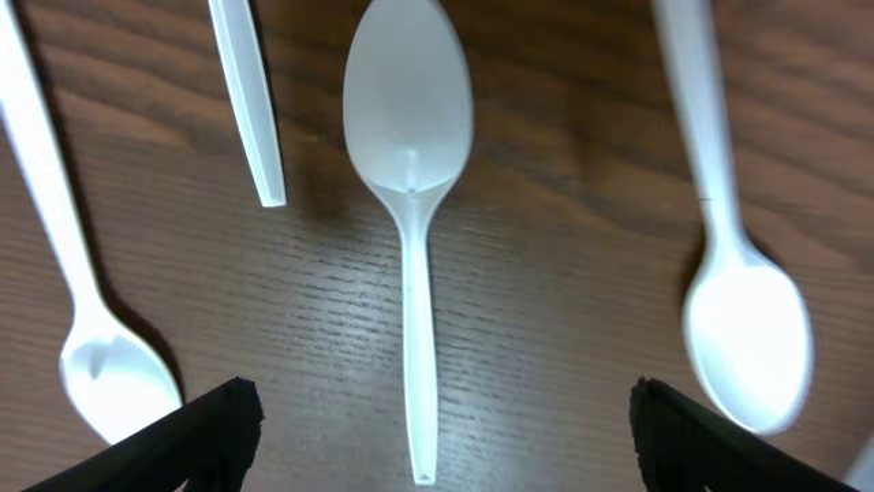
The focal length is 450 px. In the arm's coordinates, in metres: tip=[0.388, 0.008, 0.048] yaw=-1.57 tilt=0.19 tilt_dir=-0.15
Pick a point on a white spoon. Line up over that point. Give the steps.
White spoon: at (119, 384)
Going straight down, the gripper lands at: (432, 302)
Offset right in the image ≈ -0.111 m
Offset up in the image ≈ -0.032 m
Image right, in the arm's axes = (cos(yaw), sin(yaw)) = (cos(-1.57), sin(-1.57)) = (0.001, -1.000)
Image up, in the arm's axes = (-sin(yaw), cos(yaw)) = (1.000, 0.001)
Move = offset right * image right + offset up * image up = -0.111 * (0.001, -1.000) + (-0.032) * (1.000, 0.001) = (-0.032, 0.111) m
Target = tip + move = (0.388, 0.008) + (-0.032, 0.111) = (0.356, 0.119) m
Length of the move = sqrt((-0.032)^2 + 0.111^2) = 0.116 m
Lined up before moving (within 0.02 m)? 0.116 >= 0.02, so no
